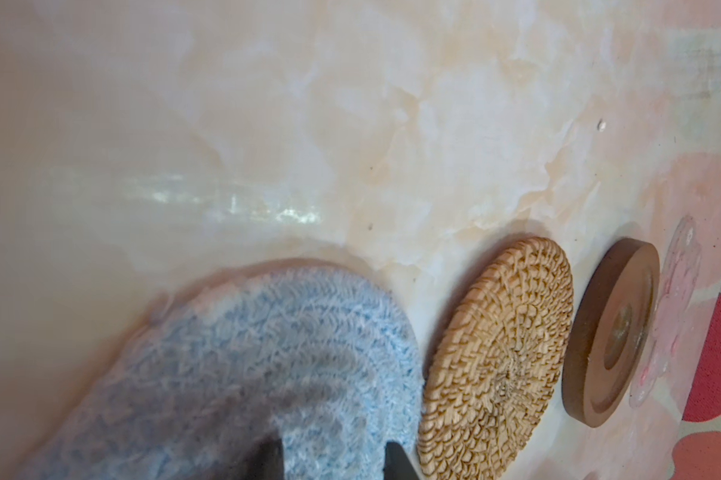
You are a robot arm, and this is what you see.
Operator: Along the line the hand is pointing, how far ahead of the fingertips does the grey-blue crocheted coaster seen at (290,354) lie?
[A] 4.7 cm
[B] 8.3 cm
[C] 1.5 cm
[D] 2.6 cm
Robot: C
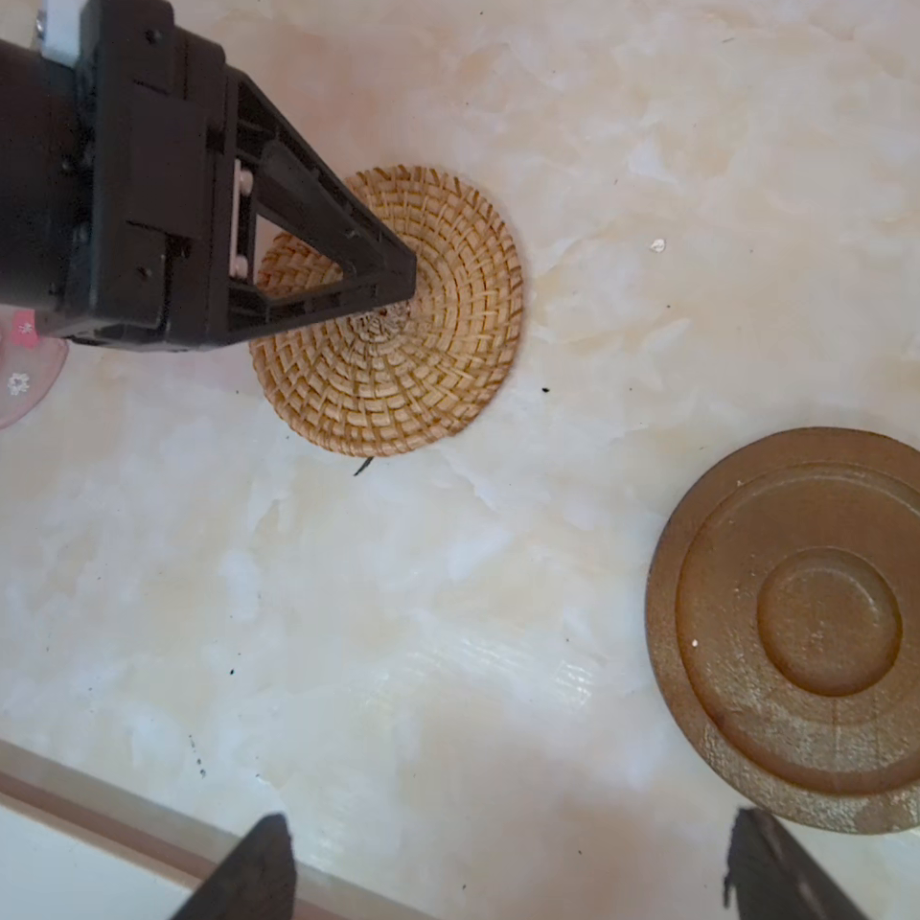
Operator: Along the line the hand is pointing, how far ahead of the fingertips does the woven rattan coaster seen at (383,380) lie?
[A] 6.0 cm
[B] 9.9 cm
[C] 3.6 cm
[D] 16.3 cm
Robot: D
